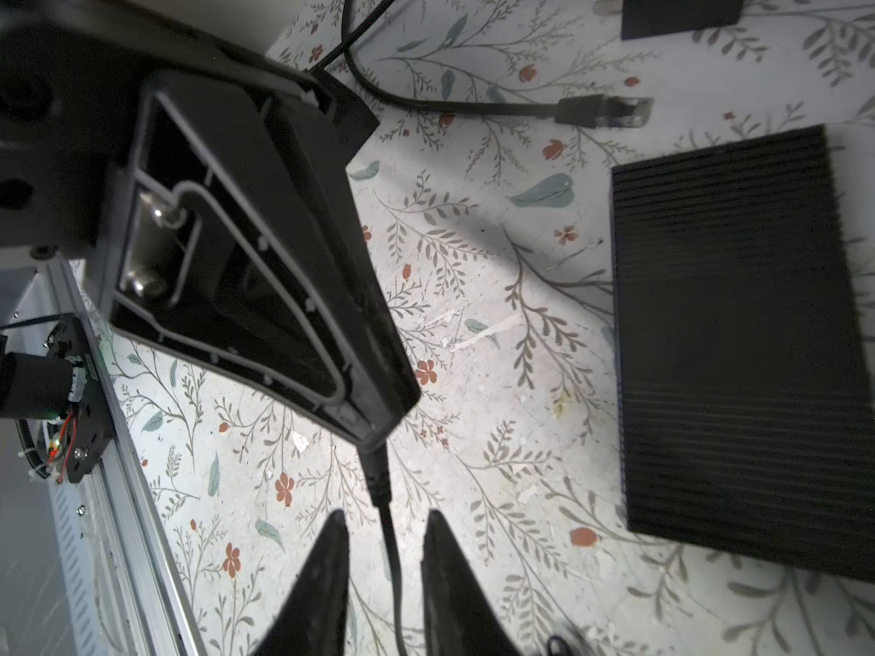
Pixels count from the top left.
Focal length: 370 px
Input: Along the approach axis only, how far from the fingertips to the switch at [750, 351]?
[A] 5 cm
[B] 10 cm
Output: [A] 5 cm
Input: How far to the side of the end effector does the switch at [750, 351] lie?
[A] left by 13 cm
[B] right by 13 cm
Output: [B] right by 13 cm
Input: How far above or below the gripper's pointing line does the switch at [750, 351] sit in the in-hand camera?
[A] down by 2 cm
[B] up by 2 cm
Output: [B] up by 2 cm
